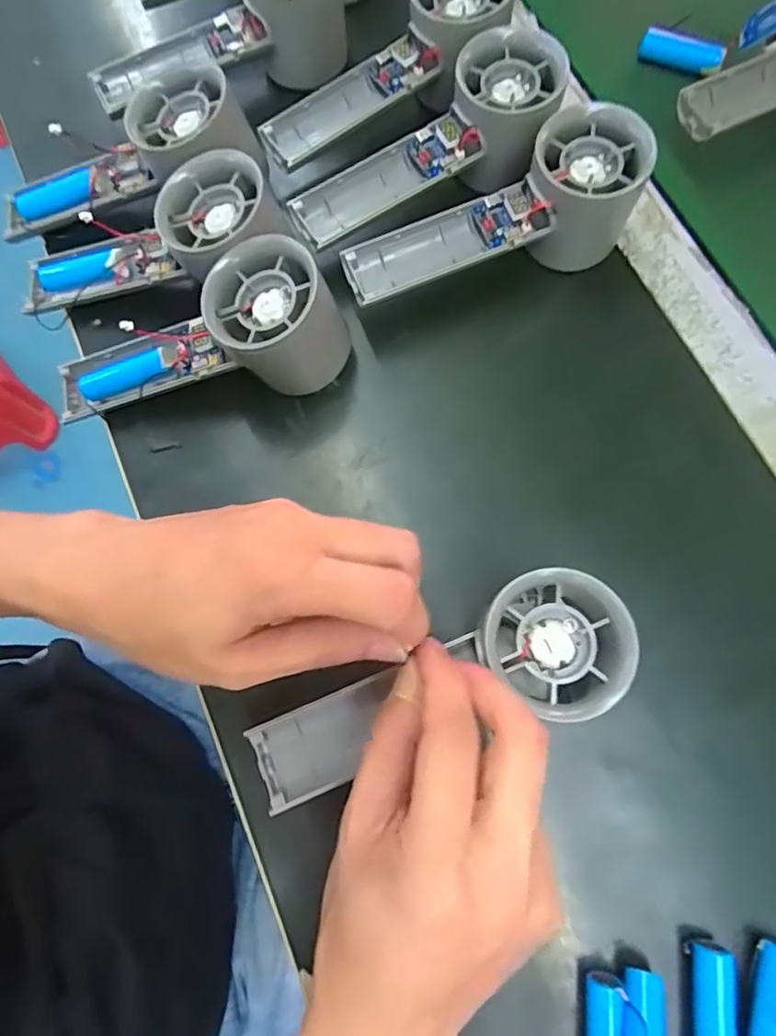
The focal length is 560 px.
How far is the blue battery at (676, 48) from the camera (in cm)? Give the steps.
Edge pixels: (640, 40), (722, 64)
Physical size ≈ 5.4 cm
Size in pixels = sqrt((722 - 640)^2 + (64 - 40)^2) = 85 px
Distance = focal length * physical size / size in pixels = 560 * 5.4 / 85 = 35.6 cm
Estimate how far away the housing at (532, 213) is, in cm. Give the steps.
Edge pixels: (361, 309), (646, 121)
Physical size ≈ 18.4 cm
Size in pixels = sqrt((646 - 361)^2 + (309 - 121)^2) = 341 px
Distance = focal length * physical size / size in pixels = 560 * 18.4 / 341 = 30.2 cm
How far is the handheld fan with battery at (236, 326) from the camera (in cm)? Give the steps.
Edge pixels: (60, 370), (351, 340)
Physical size ≈ 15.4 cm
Size in pixels = sqrt((351 - 60)^2 + (370 - 340)^2) = 293 px
Distance = focal length * physical size / size in pixels = 560 * 15.4 / 293 = 29.4 cm
